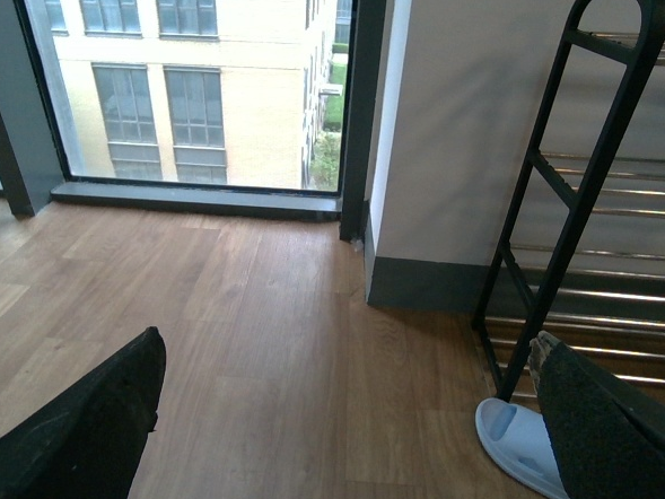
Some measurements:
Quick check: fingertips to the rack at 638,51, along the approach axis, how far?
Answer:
Approx. 34.3 centimeters.
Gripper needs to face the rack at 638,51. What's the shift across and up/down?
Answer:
28.2 centimeters right, 2.4 centimeters up.
